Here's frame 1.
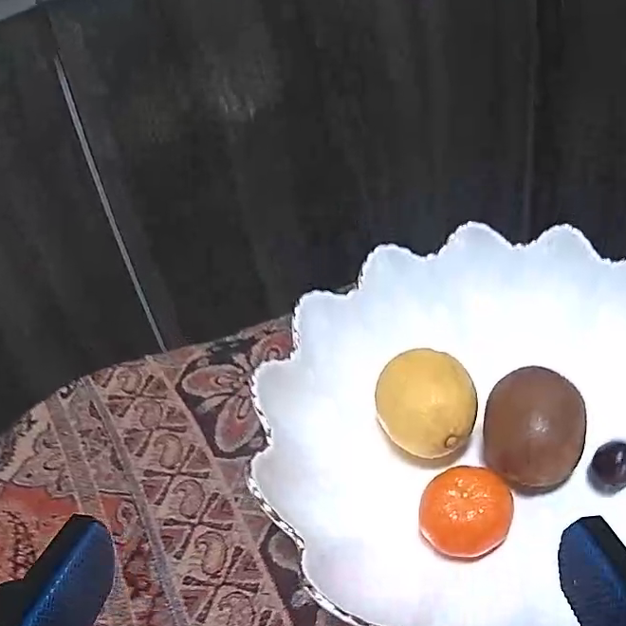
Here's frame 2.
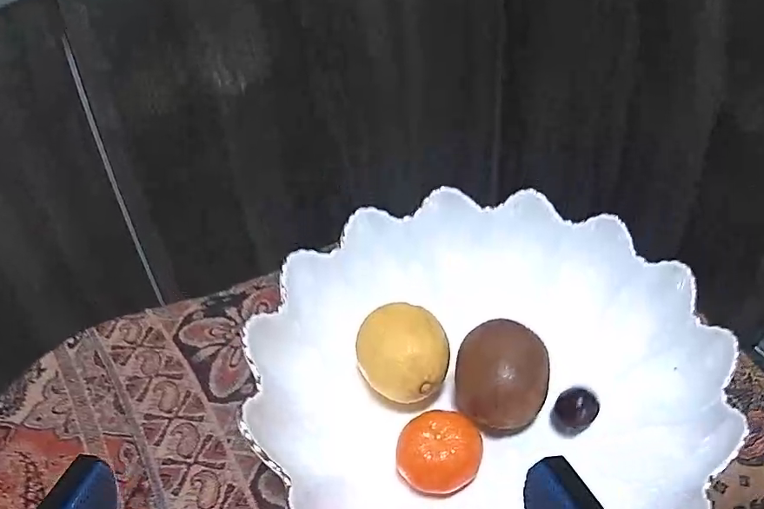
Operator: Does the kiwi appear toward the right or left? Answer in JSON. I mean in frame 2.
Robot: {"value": "right"}
